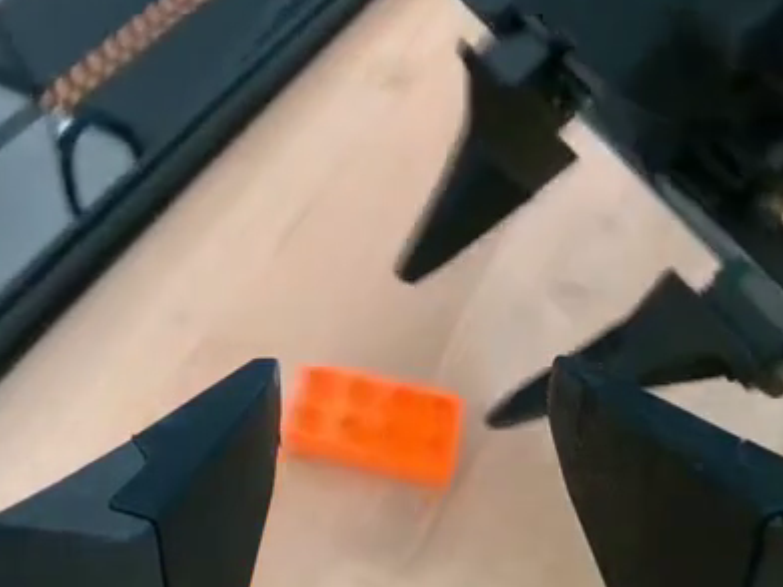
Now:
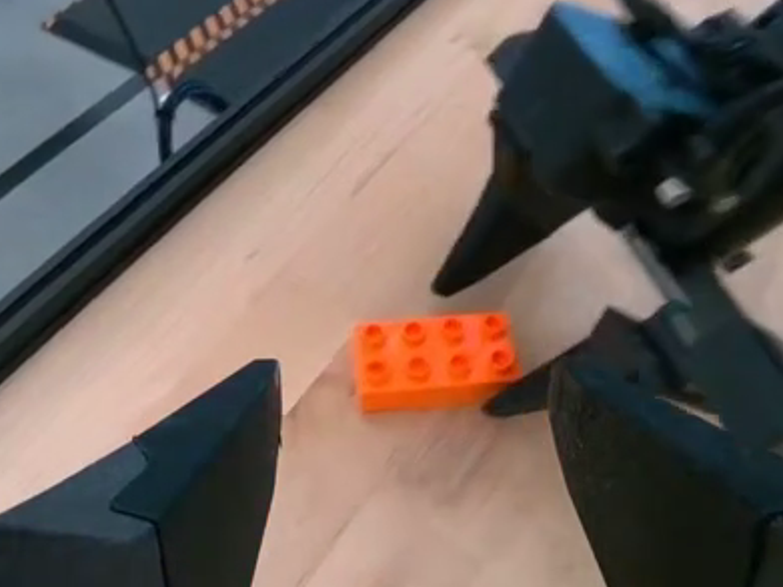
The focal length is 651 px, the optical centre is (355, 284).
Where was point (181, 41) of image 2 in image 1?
[77, 65]
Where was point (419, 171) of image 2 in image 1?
[345, 218]
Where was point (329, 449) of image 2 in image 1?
[276, 526]
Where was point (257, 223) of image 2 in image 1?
[180, 283]
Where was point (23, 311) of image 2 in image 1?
out of view
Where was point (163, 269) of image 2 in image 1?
[80, 340]
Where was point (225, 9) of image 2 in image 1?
[123, 30]
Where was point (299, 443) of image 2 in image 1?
hidden
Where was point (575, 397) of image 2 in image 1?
on the gripper
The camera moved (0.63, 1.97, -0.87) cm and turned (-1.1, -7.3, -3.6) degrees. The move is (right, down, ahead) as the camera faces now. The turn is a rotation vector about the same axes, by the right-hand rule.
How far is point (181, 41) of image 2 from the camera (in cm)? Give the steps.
In image 1: (77, 65)
Lens distortion: small
With the camera's turn undone = (77, 65) rotated by (1.1, 7.3, 3.6) degrees = (183, 47)
Disparity in y = 47 - 41 = 6 px, too small to triangulate
Depth ≈ 178.0 cm
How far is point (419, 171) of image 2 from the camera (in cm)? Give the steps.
In image 1: (345, 218)
Lens distortion: small
With the camera's turn undone = (345, 218) rotated by (1.1, 7.3, 3.6) degrees = (433, 207)
Disparity in y = 207 - 171 = 36 px
Pixels from centre = 207 - 284 = -77 px
Depth = (focal length · move down - pixels from centre · move ahead) / disparity = (651 · 1.97 - (-77) · (-0.87)) / 36 = (1282.47 - 66.99) / 36 = 1215.48 / 36 = 33.8 cm
